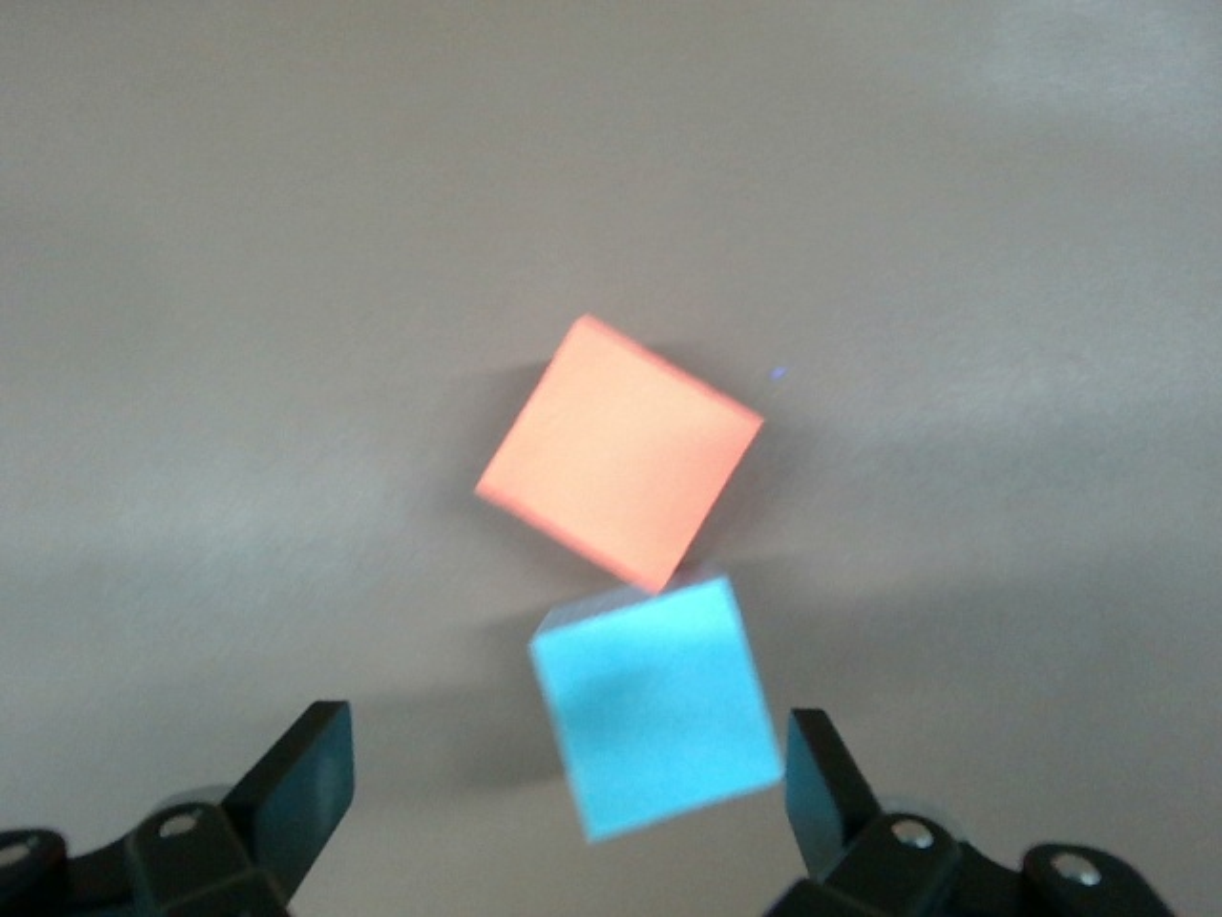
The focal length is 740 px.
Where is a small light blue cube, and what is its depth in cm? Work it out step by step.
Pixel: (657, 702)
Endpoints: (554, 732), (756, 669)
Size in the image = sqrt((756 - 554)^2 + (732 - 669)^2) = 212 px
Actual size: about 6.2 cm
Depth = focal length * actual size / size in the image = 740 * 6.2 / 212 = 21.6 cm
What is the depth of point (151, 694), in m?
0.272
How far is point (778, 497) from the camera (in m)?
0.274
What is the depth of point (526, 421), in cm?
21.8
